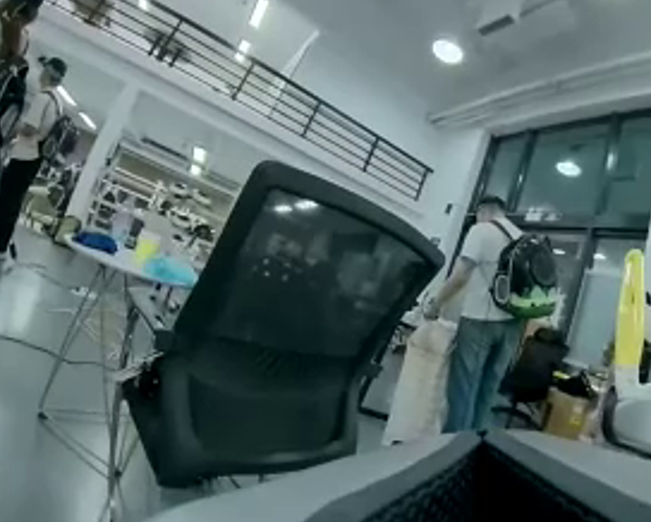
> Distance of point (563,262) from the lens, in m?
About 3.88 meters.
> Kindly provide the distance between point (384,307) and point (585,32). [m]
~5.24 meters
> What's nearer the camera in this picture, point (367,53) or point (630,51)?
The nearer one is point (630,51).
